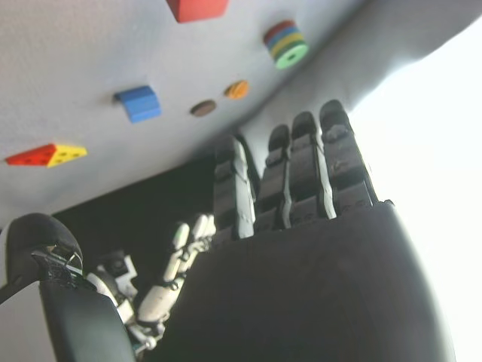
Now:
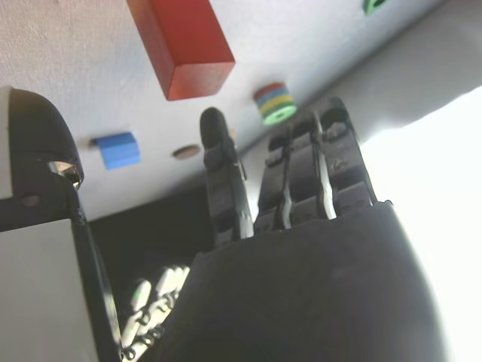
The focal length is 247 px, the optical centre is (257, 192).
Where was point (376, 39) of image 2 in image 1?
out of view
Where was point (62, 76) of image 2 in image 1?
[83, 24]
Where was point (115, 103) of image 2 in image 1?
[132, 52]
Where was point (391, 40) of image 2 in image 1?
out of view
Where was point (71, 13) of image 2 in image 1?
out of view
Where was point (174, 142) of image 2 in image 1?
[191, 97]
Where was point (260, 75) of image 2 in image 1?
[268, 12]
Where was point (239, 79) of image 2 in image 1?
[247, 18]
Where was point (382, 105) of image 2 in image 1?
[399, 37]
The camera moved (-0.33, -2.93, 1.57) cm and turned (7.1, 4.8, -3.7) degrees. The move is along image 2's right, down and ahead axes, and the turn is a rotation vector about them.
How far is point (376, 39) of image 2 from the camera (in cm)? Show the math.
In image 1: out of view, so can't triangulate
Depth by eye: about 29.6 cm
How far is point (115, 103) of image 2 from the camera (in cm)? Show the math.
In image 1: (132, 52)
Lens distortion: small
With the camera's turn undone = (132, 52) rotated by (-7.1, -4.8, 3.7) degrees = (122, 77)
Parallax in y = 77 - 103 = -26 px
Pixels from centre = 77 - 192 = -115 px
Depth = (focal length * move down - pixels from centre * move ahead) / parallax = (247 * (-2.93) - (-115) * 1.57) / (-26) = (-723.71 - (-180.55)) / (-26) = -543.16 / (-26) = 20.9 cm
